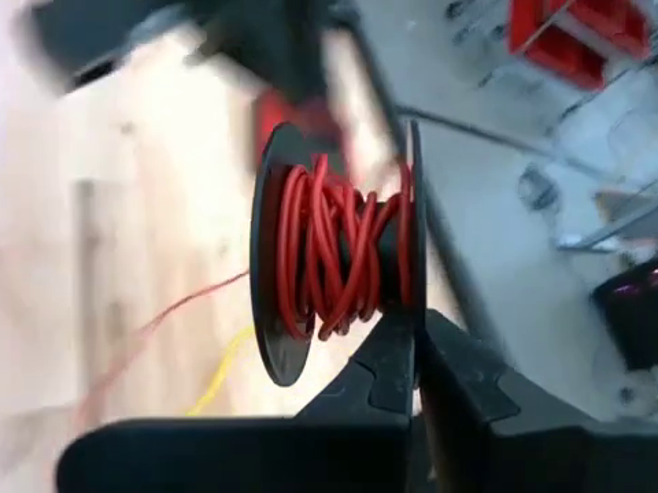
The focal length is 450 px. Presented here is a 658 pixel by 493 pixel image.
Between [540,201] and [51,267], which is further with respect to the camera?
[540,201]

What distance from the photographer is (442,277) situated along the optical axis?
512 millimetres

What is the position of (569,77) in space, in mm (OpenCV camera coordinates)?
(1740, -1227, 3036)

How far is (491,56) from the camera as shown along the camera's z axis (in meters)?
3.080

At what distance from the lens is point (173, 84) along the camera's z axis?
446 mm

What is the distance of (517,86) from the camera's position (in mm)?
3268

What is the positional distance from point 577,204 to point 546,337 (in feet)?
4.284

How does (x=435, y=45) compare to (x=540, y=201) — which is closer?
(x=540, y=201)

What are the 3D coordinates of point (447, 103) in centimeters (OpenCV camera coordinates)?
(69.1, -83.1, 251.6)

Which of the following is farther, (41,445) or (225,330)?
(225,330)

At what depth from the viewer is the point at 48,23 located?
0.513 ft

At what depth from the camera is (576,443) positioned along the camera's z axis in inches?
1.47

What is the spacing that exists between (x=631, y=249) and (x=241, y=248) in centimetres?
321.6

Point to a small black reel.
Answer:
(337, 254)

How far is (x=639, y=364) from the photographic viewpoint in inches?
81.53

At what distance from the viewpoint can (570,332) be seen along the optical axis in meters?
2.013

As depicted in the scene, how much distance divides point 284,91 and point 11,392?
0.230 m

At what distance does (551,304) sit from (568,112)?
2.177m
